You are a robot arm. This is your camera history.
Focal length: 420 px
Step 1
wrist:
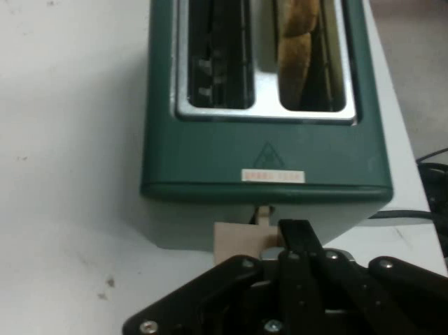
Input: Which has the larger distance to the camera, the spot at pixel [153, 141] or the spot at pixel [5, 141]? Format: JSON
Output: {"value": "spot at pixel [5, 141]"}
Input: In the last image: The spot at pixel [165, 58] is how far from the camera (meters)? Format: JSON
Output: {"value_m": 0.227}
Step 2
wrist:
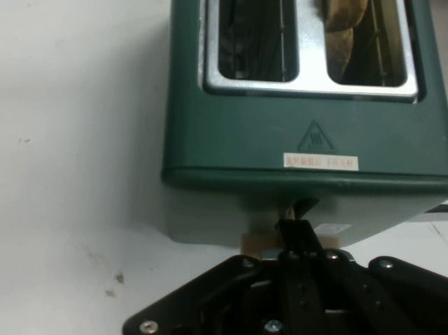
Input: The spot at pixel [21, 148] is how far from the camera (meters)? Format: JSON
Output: {"value_m": 0.333}
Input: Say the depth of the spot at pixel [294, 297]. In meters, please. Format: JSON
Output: {"value_m": 0.111}
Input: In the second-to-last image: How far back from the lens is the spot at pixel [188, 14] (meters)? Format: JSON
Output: {"value_m": 0.238}
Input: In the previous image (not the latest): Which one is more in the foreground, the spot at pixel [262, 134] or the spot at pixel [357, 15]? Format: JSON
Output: {"value": "spot at pixel [262, 134]"}
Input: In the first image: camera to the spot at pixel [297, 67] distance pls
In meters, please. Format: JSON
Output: {"value_m": 0.226}
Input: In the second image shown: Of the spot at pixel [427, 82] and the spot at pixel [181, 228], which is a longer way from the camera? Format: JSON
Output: {"value": "spot at pixel [181, 228]"}
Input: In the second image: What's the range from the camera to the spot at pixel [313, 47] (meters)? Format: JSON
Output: {"value_m": 0.190}
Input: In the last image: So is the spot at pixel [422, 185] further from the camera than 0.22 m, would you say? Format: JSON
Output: {"value": false}
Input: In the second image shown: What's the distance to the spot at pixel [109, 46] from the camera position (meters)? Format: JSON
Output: {"value_m": 0.369}
